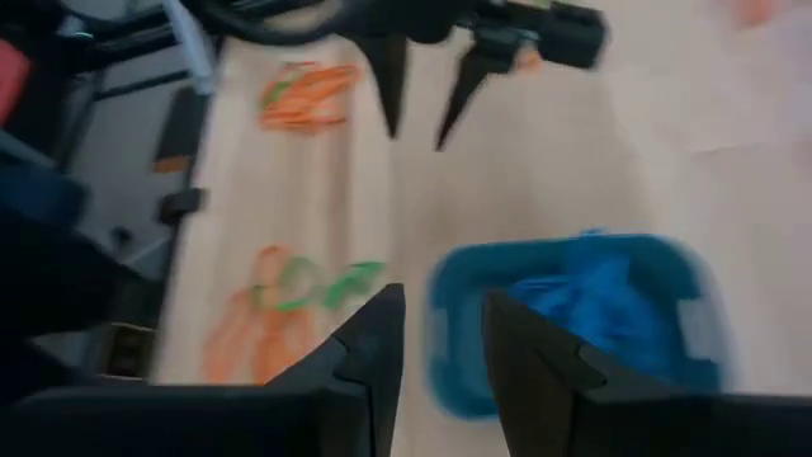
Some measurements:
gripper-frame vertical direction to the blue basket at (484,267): Down
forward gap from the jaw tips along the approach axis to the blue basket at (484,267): 15.7 cm
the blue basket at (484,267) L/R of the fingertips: Right
